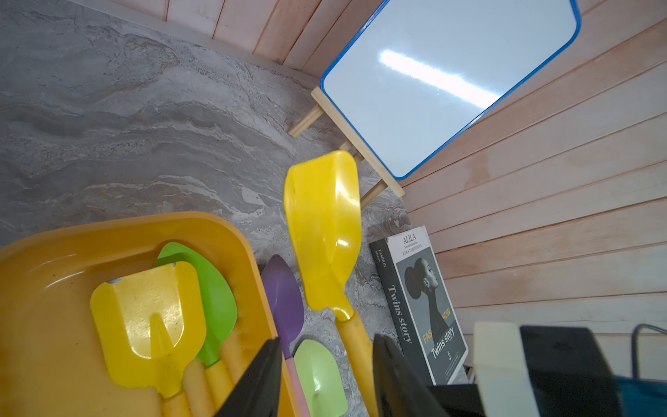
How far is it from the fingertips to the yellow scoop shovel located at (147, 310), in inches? The gap is 6.9 in.
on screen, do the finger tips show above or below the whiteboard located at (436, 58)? In the photo, the finger tips are below the whiteboard located at (436, 58).
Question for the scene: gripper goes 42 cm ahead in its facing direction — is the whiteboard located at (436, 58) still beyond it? No
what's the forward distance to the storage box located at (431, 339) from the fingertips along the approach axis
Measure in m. Approx. 0.219 m.
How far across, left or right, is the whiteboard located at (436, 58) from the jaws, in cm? Estimate: 15.0 cm right.
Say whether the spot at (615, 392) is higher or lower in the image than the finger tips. The spot at (615, 392) is lower in the image.
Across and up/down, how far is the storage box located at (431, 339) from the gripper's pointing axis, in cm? The sideways and vertical offset from the gripper's axis to the storage box located at (431, 339) is 19.0 cm right and 29.5 cm down.
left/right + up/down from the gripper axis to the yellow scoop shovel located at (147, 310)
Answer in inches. The gripper should go 5.7 in left and 2.5 in down.
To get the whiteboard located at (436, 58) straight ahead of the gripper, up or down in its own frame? For pointing at the whiteboard located at (436, 58), the required vertical shift in the gripper's own frame is up.
